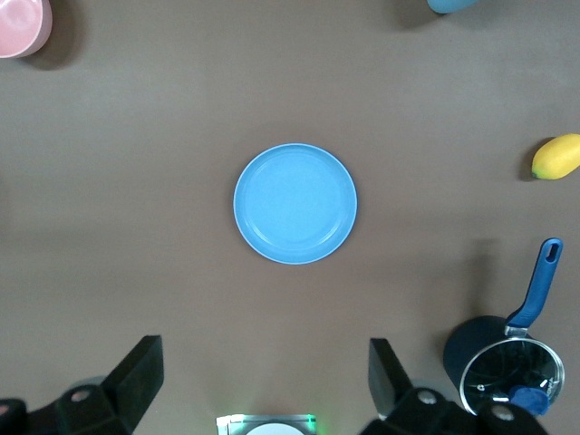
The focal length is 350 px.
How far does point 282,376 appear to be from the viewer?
0.66m

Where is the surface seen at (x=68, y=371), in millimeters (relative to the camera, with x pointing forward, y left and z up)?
(659, 425, -289)

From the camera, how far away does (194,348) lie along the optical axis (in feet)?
2.12

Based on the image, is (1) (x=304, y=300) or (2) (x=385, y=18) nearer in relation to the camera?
(2) (x=385, y=18)

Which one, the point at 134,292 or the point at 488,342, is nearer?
the point at 488,342

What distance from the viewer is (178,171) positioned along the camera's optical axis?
0.58 m

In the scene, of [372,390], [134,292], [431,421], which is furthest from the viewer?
[134,292]

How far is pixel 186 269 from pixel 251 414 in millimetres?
319

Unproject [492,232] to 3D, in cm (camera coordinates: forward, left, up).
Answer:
(60.4, -34.7, -2.3)

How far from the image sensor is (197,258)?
0.61 metres

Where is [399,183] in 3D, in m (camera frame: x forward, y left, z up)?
(0.584, -0.178, 0.059)

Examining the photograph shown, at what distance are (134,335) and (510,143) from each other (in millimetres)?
736

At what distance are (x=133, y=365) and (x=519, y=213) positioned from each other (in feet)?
2.14

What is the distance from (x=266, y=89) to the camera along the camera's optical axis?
54.8 centimetres

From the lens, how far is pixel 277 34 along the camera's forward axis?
1.739 ft

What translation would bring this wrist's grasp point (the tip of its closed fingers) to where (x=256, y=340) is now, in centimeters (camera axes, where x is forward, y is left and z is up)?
(48.1, 5.4, -16.4)

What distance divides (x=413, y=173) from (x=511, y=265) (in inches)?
9.77

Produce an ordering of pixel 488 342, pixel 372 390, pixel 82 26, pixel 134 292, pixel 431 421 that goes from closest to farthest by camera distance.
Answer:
pixel 431 421, pixel 372 390, pixel 82 26, pixel 488 342, pixel 134 292

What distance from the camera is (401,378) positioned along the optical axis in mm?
115

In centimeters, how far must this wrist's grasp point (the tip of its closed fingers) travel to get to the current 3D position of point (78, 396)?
8.0

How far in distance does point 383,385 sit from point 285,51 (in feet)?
1.71

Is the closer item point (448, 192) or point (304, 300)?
point (448, 192)

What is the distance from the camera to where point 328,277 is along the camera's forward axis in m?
0.62

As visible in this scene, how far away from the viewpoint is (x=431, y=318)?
2.100 feet

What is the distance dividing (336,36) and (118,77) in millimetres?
344

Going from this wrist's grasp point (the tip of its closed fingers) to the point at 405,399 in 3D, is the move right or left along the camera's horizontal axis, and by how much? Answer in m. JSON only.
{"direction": "right", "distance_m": 0.045}

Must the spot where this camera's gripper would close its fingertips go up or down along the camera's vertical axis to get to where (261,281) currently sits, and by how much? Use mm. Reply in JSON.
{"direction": "down", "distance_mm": 51}
